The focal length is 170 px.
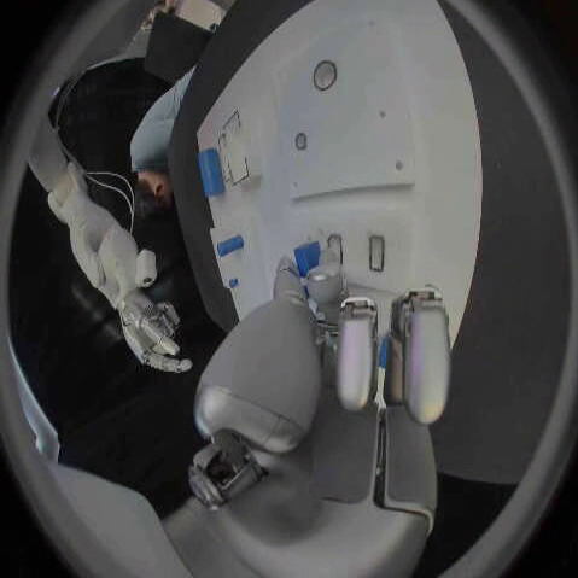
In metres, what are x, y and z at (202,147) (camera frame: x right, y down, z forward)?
(-0.155, -0.200, 0.226)

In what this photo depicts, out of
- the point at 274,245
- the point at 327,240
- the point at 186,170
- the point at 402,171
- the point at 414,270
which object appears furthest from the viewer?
the point at 186,170

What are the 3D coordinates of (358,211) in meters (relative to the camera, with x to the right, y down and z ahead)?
(0.056, -0.049, 0.118)

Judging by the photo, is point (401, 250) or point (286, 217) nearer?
point (401, 250)

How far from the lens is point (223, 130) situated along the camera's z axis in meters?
0.161

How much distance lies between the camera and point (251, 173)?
0.530 ft

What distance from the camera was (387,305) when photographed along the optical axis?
0.129 m

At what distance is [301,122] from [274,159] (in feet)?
0.155

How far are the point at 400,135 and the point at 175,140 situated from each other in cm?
49.0

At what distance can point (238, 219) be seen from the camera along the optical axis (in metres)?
0.223

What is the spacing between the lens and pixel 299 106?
0.109 metres

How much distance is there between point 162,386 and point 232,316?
88.0 centimetres

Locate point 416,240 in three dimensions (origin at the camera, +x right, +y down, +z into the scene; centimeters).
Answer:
(9.4, -2.9, 9.7)

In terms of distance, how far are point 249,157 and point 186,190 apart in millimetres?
282

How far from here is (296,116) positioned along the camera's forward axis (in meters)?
0.115

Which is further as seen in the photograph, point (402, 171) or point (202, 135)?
point (202, 135)

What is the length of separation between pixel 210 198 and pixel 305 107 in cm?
22.1

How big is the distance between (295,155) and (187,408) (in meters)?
0.952

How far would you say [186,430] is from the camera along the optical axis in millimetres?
565

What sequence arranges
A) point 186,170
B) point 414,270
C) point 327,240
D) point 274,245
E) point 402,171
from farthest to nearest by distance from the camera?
point 186,170 → point 274,245 → point 327,240 → point 414,270 → point 402,171

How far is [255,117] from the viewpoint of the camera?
14.3 cm

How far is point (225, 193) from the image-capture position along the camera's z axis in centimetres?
22.8

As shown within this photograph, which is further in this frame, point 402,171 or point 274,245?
point 274,245
